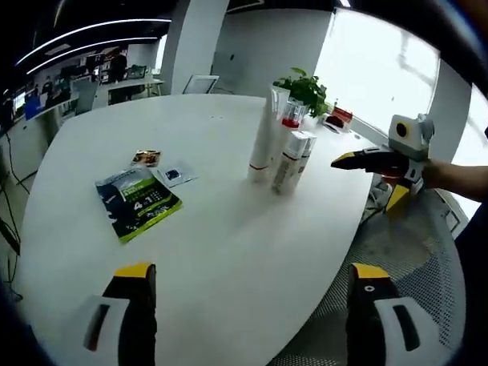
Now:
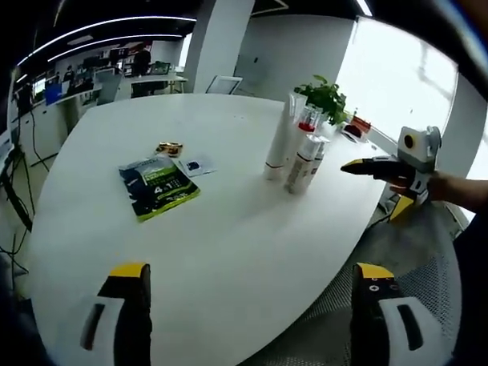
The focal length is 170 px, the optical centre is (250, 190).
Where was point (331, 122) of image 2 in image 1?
[312, 115]
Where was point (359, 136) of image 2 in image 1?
[341, 126]
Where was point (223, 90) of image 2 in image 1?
[201, 89]
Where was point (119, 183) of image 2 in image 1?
[98, 201]
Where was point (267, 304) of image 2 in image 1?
[267, 319]
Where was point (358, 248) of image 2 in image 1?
[354, 245]
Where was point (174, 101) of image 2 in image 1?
[151, 105]
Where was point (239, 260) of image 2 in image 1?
[232, 276]
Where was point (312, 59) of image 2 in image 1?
[290, 53]
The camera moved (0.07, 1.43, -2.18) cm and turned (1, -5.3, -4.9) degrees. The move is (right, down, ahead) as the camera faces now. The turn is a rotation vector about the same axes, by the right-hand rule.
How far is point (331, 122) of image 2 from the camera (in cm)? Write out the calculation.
Match in image 1: (312, 115)
Lens distortion: too large to triangulate
Estimated depth: about 101.2 cm
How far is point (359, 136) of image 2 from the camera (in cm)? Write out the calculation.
Match in image 1: (341, 126)
Lens distortion: too large to triangulate
Estimated depth: about 130.7 cm
